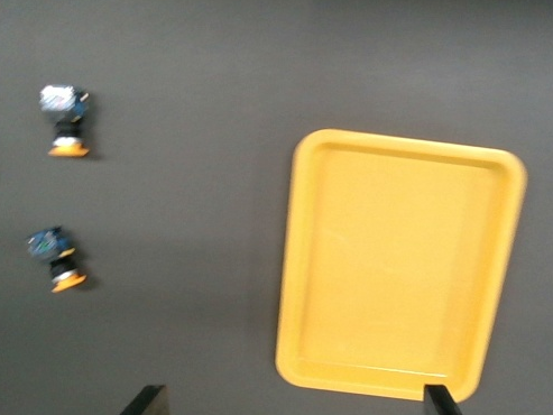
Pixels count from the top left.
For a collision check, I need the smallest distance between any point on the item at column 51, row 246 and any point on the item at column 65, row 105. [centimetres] 9.3
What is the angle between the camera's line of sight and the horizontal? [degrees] 78
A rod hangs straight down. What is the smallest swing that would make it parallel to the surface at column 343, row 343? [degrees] 89
